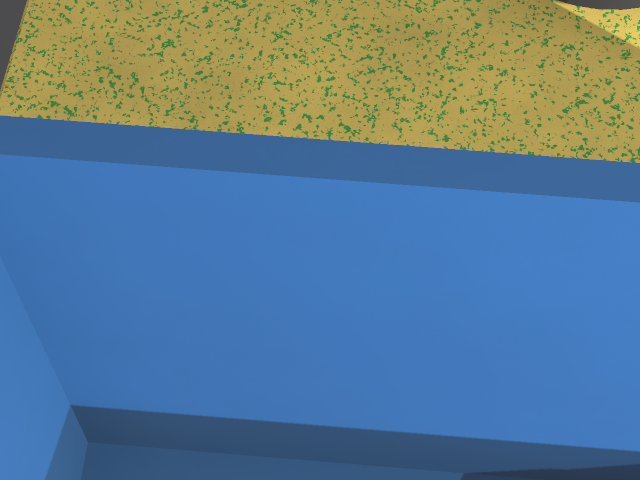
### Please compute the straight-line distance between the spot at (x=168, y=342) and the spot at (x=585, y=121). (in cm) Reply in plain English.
Just about 26.8 centimetres.

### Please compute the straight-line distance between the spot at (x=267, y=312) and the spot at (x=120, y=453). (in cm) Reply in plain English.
Just about 15.1 centimetres.

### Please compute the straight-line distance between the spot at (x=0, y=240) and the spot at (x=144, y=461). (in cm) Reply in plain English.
Just about 17.2 centimetres.

